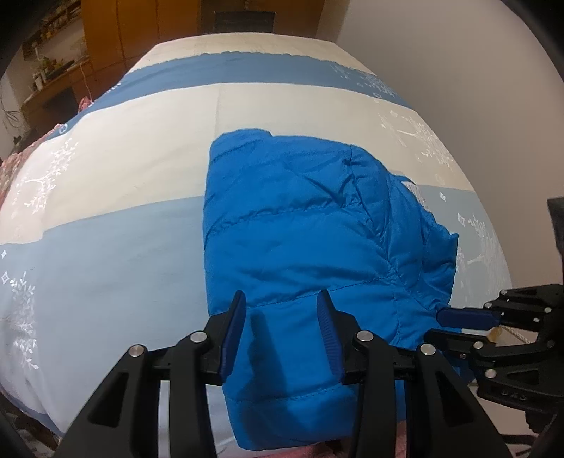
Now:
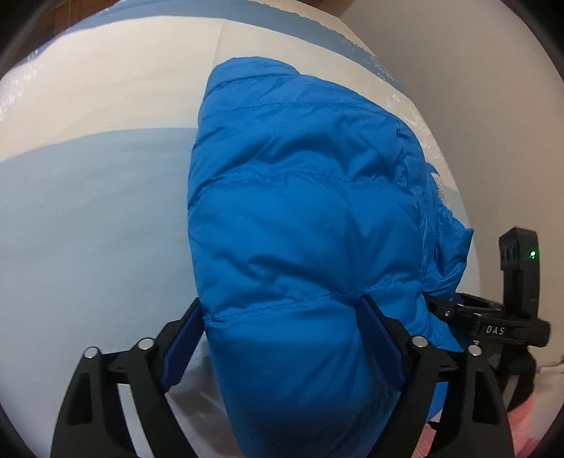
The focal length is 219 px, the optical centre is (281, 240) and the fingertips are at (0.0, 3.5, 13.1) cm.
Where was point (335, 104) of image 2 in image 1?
[288, 156]
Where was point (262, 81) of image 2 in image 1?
[241, 150]
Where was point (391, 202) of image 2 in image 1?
[338, 222]
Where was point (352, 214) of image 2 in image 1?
[304, 237]
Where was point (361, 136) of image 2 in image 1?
[305, 176]
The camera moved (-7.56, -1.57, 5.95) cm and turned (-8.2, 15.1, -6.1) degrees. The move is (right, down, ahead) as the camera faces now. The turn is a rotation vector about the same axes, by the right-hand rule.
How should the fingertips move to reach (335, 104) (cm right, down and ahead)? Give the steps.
Same point in image 1: (288, 156)
Lens distortion: too large to triangulate
Estimated depth: about 12.9 cm
Right of the camera: about 3.7 cm
Down from the camera: about -9.6 cm
From the fingertips = (right, down, depth) - fingertips = (3.7, -9.6, 12.9) - (0.0, 3.5, 13.1) = (3.7, -13.1, -0.2) cm
If I closed now, would that point be between the fingertips? no
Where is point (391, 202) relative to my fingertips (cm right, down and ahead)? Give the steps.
Same point in image 1: (338, 222)
Lens distortion: too large to triangulate
Estimated depth: about 12.7 cm
Right of the camera: about 7.1 cm
Down from the camera: about -2.4 cm
From the fingertips = (right, down, depth) - fingertips = (7.1, -2.4, 12.7) - (0.0, 3.5, 13.1) = (7.1, -5.9, -0.4) cm
If I closed now, would that point be between the fingertips? no
